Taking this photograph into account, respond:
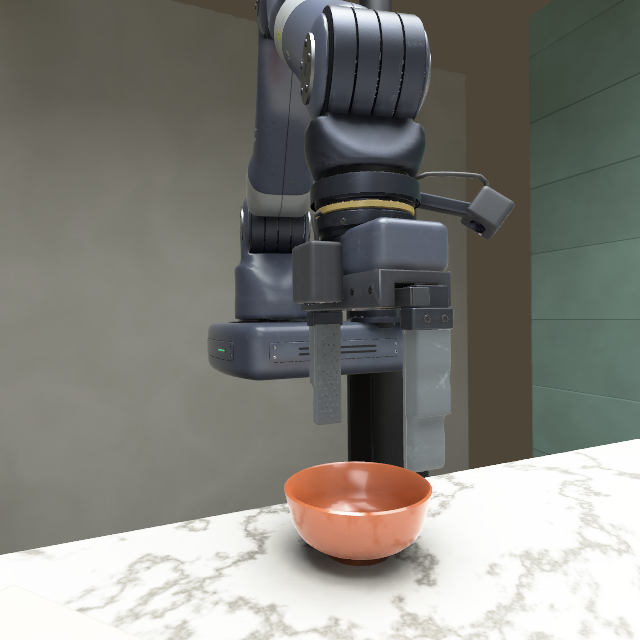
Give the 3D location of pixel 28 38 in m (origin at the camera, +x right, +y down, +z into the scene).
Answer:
(-1.118, -1.080, 1.811)

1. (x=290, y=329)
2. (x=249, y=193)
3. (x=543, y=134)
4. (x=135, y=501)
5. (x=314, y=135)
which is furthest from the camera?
(x=543, y=134)

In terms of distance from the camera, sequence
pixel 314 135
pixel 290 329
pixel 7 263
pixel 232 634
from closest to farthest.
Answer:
pixel 232 634 < pixel 314 135 < pixel 290 329 < pixel 7 263

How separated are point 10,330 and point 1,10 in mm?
1204

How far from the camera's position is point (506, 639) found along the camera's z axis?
0.728 ft

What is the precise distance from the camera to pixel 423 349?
0.777 feet

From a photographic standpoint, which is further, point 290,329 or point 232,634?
point 290,329

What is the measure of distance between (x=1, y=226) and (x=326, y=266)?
195.0 cm

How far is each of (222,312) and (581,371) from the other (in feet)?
5.075

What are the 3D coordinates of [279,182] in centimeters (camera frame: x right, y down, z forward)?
(-6.1, -20.6, 70.9)

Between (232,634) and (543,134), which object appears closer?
(232,634)

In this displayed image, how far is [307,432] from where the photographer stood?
2.288m

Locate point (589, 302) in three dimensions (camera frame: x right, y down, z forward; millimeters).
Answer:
(1093, -71, 1916)

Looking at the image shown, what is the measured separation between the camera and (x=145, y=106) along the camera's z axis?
1985 millimetres

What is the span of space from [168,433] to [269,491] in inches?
21.74

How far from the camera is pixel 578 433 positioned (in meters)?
1.968

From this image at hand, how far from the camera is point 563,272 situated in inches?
79.66

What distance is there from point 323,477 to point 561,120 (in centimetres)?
219.4

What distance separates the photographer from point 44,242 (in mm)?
1834

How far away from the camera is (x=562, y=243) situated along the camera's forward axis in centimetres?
202.6

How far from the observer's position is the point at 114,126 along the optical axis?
1936 millimetres

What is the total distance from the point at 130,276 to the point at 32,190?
473 mm

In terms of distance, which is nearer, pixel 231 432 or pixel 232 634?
pixel 232 634
